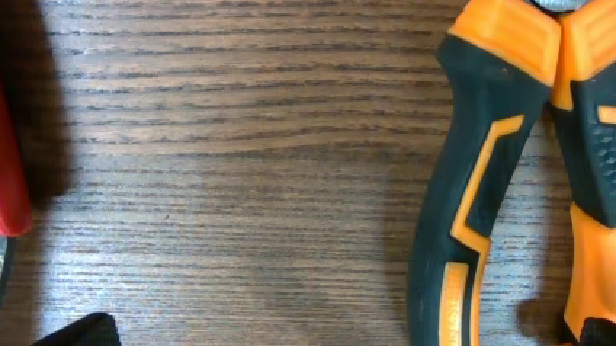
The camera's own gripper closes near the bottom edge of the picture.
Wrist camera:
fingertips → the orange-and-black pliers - 0.070 m
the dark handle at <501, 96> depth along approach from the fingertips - 0.015 m
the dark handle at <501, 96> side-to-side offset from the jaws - 0.029 m to the right
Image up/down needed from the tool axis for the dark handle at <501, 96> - up
